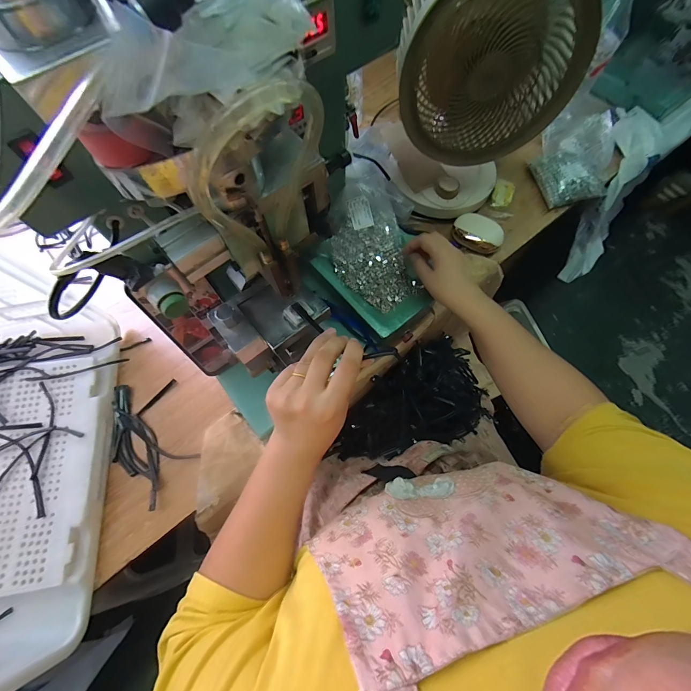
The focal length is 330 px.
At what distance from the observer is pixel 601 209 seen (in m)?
0.712

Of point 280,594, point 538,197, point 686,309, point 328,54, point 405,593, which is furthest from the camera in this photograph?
point 686,309

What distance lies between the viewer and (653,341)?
4.458 feet

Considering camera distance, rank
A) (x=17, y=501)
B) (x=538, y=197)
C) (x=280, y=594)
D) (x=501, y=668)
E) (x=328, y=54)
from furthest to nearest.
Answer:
1. (x=538, y=197)
2. (x=17, y=501)
3. (x=280, y=594)
4. (x=328, y=54)
5. (x=501, y=668)

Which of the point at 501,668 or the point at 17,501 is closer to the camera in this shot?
the point at 501,668

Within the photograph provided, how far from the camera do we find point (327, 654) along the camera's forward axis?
0.194 meters

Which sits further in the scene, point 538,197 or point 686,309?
point 686,309

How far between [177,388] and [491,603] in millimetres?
471

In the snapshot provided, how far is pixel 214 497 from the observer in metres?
0.456

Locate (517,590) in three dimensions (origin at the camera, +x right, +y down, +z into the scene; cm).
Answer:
(11.1, 15.9, 21.4)

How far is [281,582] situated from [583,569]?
0.245 metres

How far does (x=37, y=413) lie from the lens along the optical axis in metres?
0.462

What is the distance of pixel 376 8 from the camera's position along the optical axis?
248 mm

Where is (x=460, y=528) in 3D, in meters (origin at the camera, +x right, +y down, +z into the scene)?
(0.089, 0.141, 0.255)

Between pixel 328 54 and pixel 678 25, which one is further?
pixel 678 25

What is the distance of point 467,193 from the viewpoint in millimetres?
582

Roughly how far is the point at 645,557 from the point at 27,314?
2.366 feet

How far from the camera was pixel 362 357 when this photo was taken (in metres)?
0.280

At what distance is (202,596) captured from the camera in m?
0.288

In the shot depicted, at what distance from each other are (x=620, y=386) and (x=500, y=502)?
1404 mm

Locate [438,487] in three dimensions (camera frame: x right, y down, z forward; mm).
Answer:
(92, 139, 324)

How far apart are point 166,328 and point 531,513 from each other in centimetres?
41.1

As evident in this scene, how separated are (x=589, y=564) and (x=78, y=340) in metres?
0.666
